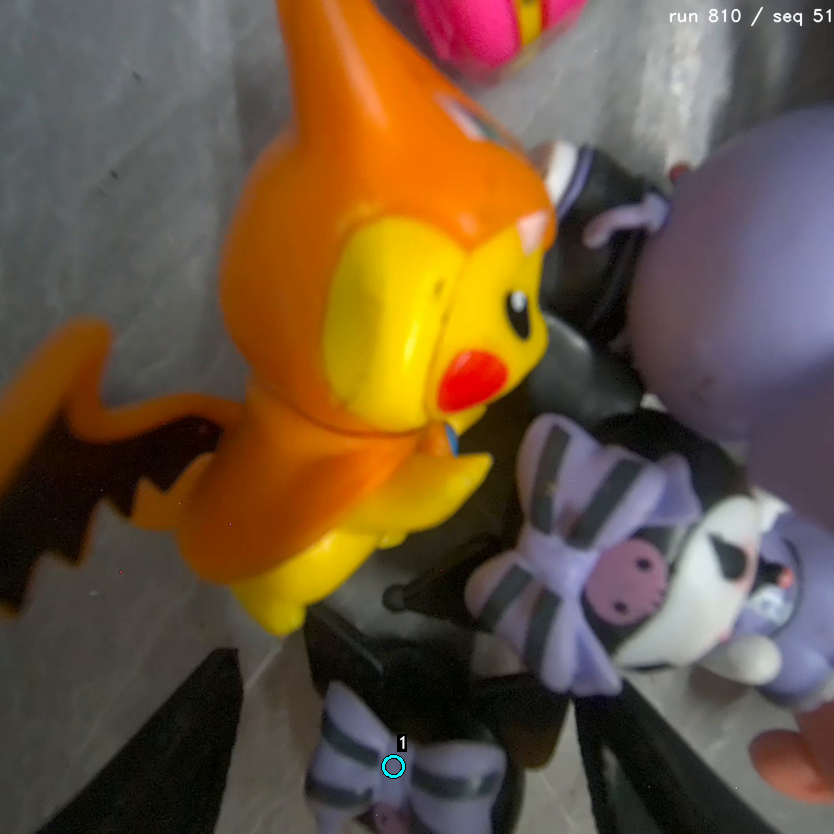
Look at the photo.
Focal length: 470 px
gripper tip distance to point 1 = 22 mm.
